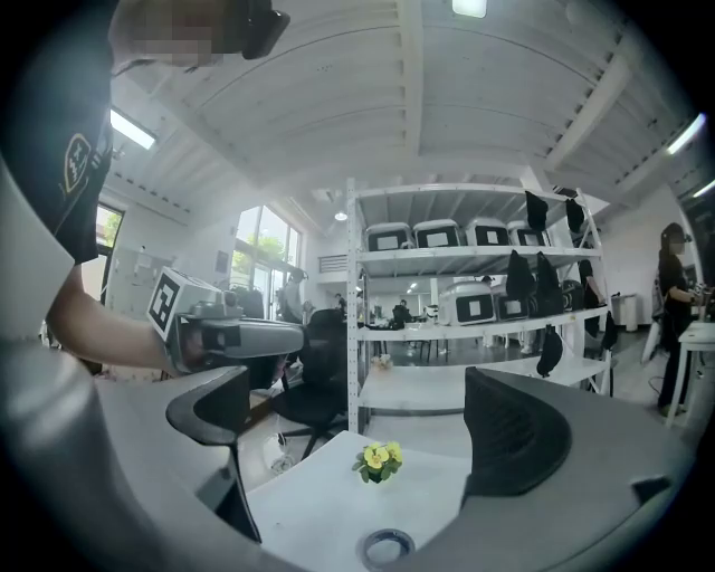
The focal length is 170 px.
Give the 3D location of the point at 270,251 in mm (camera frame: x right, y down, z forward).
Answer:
(-2642, -1093, 4844)

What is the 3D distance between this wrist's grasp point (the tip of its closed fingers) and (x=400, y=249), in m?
0.855

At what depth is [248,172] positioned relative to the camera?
1618 mm

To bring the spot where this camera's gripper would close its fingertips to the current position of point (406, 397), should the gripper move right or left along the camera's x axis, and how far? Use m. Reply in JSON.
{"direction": "right", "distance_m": 0.278}

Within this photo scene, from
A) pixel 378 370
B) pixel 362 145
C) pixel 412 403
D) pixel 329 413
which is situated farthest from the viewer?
pixel 362 145

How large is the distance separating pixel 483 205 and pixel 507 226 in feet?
0.812

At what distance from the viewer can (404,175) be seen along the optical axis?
168.6cm

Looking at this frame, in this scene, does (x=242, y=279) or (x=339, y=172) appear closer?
(x=339, y=172)

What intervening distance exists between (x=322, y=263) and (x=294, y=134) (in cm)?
543.4

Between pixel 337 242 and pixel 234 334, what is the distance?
21.912 ft

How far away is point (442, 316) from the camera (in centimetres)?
95.8

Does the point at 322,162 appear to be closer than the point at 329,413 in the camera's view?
No

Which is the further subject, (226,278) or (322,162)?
(226,278)

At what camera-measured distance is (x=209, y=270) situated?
2.795 meters

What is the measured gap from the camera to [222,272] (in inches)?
122.80

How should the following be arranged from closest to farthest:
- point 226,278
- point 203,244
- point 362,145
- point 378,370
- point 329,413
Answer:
point 329,413 → point 378,370 → point 362,145 → point 203,244 → point 226,278

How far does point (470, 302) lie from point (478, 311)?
7.2 cm

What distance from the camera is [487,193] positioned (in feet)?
2.821

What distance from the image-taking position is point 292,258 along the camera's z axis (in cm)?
589.8

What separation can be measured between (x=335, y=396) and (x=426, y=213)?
5.117 ft

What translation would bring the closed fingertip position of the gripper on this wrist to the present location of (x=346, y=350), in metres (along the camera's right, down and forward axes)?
(-0.071, 0.447, 1.192)

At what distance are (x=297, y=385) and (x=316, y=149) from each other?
2.385 metres

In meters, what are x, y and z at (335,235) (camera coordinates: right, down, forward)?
(-0.831, -2.068, 6.516)

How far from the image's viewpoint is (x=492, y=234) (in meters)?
0.872

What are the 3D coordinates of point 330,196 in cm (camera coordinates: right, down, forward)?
(-80.0, -275.3, 471.4)

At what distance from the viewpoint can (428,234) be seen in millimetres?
962

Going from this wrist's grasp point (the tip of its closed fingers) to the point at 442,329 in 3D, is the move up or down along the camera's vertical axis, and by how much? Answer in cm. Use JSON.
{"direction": "down", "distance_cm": 16.9}
